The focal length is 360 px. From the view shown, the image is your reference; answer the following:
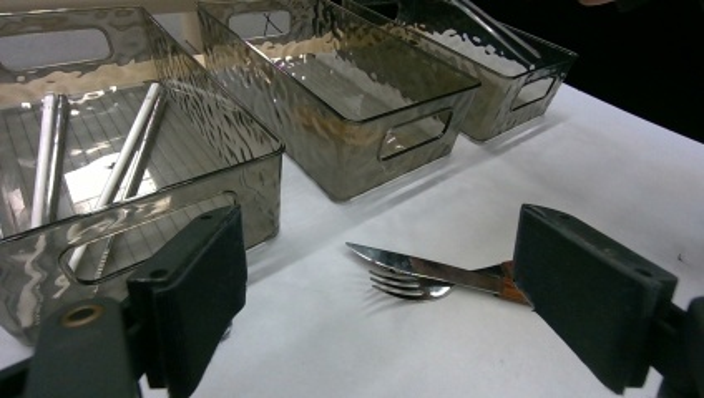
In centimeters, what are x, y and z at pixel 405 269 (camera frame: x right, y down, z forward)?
(3.6, 4.7, 24.3)

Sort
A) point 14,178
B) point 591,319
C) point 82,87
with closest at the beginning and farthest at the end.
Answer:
point 591,319, point 14,178, point 82,87

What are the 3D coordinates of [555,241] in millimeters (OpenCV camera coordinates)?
(46, 9, 81)

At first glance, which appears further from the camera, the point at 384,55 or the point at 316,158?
the point at 384,55

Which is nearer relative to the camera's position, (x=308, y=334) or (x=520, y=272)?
(x=520, y=272)

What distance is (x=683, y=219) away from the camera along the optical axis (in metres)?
0.341

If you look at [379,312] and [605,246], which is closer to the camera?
[605,246]

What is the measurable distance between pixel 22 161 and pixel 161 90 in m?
0.132

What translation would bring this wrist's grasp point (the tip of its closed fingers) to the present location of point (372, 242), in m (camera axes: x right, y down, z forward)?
(0.006, 0.025, 0.152)

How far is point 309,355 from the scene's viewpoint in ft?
0.655

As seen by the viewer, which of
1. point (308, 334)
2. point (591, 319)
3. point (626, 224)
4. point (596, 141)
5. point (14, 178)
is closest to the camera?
point (591, 319)

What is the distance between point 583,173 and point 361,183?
25.1 cm

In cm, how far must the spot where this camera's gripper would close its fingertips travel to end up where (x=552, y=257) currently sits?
4.8

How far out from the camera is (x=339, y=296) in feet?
0.754

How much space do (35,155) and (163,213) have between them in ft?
0.621

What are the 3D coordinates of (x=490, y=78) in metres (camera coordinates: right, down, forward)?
(0.134, -0.116, 0.346)

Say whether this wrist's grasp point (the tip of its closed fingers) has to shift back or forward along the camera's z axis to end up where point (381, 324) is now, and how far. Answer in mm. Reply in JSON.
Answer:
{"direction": "forward", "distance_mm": 106}

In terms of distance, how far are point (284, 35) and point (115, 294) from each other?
0.374 metres

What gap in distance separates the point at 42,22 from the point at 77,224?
0.255 m

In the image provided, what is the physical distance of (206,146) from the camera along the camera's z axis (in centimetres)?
31.4

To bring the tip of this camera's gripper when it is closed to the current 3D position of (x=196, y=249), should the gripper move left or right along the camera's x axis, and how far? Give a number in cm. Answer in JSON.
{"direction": "left", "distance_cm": 4.1}

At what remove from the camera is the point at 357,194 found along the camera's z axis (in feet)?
0.976

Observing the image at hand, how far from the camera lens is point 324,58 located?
1.574 ft

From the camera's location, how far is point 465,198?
0.318 m

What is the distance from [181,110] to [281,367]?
265 millimetres

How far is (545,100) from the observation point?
0.429 m

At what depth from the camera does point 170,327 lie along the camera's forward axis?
0.062 metres
